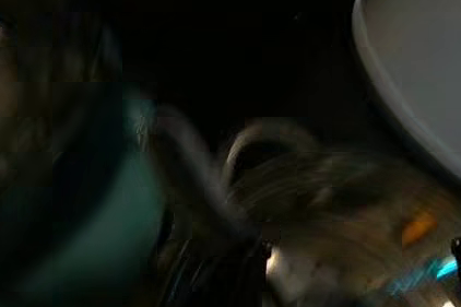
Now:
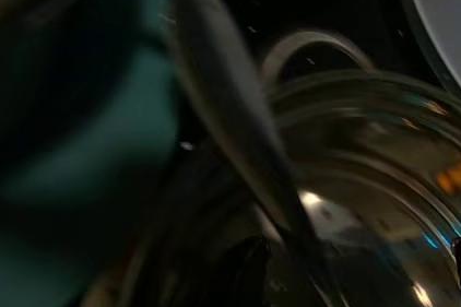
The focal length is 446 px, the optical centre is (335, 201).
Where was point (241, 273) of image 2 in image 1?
on the gripper
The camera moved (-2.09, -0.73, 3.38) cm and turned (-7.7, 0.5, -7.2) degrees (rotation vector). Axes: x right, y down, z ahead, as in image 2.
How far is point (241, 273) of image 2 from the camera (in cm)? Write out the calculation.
Match in image 1: it moves with the camera, so can't triangulate
Depth by eye ≈ 8.6 cm
